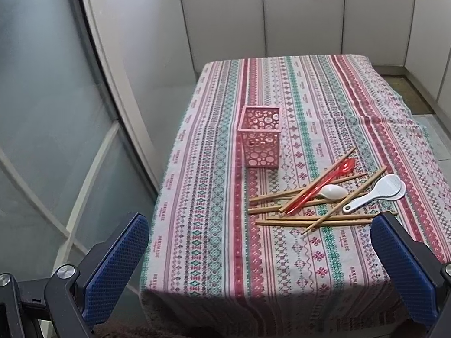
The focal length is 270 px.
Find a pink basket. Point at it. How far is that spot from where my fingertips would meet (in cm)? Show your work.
Where the fingertips would meet: pixel (261, 207), depth: about 13.1 cm
Pink basket: pixel (261, 122), depth: about 54.3 cm
Ahead = object depth - fingertip depth = 54.3 - 13.1 = 41.2 cm
Right of the fingertips: about -0.1 cm
Down from the fingertips: about -6.8 cm
Total distance = sqrt(ahead^2 + right^2 + down^2) = sqrt(41.2^2 + (-0.1)^2 + (-6.8)^2) = 41.8 cm
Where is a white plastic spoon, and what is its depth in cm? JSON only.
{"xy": [388, 188], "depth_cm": 46.7}
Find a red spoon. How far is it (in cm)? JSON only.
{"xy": [345, 169], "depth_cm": 51.6}
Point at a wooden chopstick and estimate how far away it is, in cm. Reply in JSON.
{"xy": [352, 149], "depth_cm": 55.9}
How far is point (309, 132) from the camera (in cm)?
61.2
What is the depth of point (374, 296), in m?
0.376
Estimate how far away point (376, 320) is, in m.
0.486
